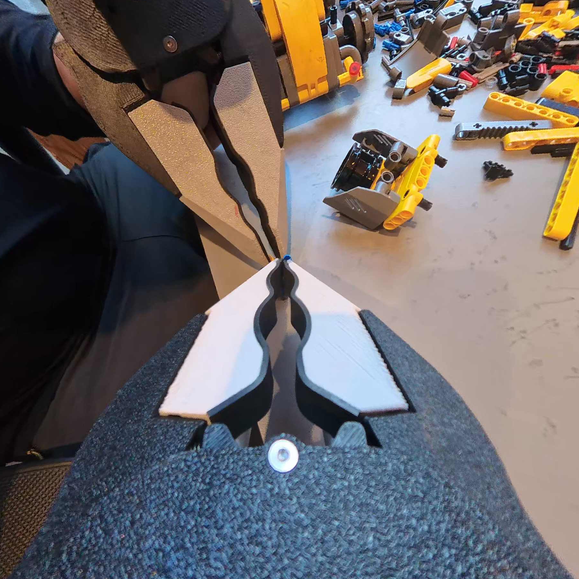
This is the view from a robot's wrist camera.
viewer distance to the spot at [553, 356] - 13 cm
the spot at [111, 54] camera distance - 11 cm
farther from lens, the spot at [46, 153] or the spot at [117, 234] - the spot at [46, 153]
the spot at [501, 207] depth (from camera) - 17 cm
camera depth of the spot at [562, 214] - 15 cm
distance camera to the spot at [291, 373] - 15 cm
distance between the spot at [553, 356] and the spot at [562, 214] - 8 cm
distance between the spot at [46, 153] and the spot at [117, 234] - 27 cm
